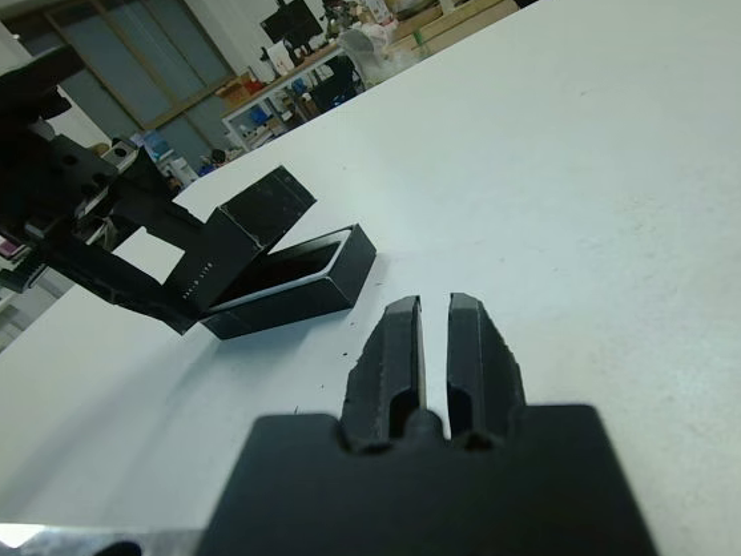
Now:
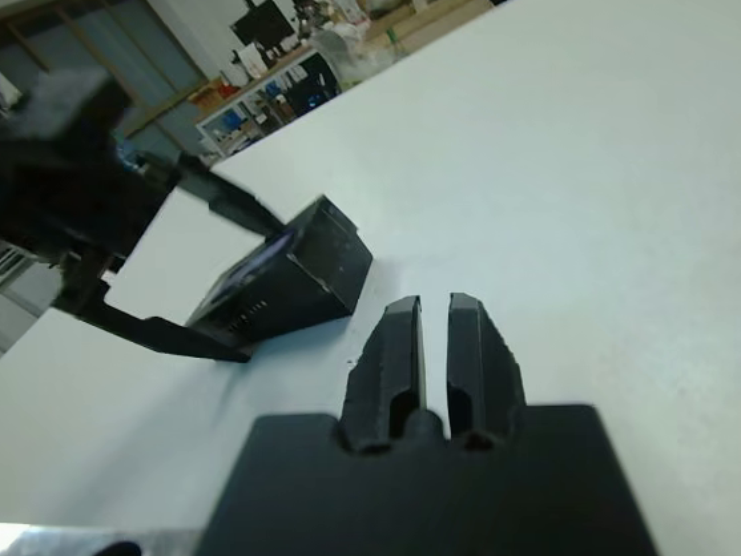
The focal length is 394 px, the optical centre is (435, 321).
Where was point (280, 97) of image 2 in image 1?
[305, 95]
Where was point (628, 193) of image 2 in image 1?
[633, 197]
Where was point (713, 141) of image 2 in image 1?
[723, 147]
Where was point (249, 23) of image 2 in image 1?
[279, 21]
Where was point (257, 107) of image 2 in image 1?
[283, 104]
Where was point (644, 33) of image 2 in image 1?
[663, 39]
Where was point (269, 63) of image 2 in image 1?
[296, 61]
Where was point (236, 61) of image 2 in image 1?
[264, 58]
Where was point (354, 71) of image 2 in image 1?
[379, 71]
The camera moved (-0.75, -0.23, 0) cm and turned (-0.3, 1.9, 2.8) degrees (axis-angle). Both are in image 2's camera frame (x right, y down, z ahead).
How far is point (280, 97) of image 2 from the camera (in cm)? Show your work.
In image 1: (305, 95)
Lens distortion: small
With the camera's turn undone = (305, 95) rotated by (0.3, -1.9, -2.8) degrees = (279, 97)
Disparity in x = 279 - 280 = -1 px, too small to triangulate
Estimated depth ≈ 298.9 cm
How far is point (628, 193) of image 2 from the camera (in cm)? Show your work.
In image 1: (633, 197)
Lens distortion: small
With the camera's turn undone = (633, 197) rotated by (0.3, -1.9, -2.8) degrees = (611, 188)
Disparity in x = 611 - 628 = -17 px
Pixels from centre = 611 - 435 = 176 px
Depth = (focal length · move right - pixels from centre · move ahead) / disparity = (394 · (-0.75) - 176 · 0) / (-17) = (-295.5 - 0) / (-17) = -295.5 / (-17) = 17.4 cm
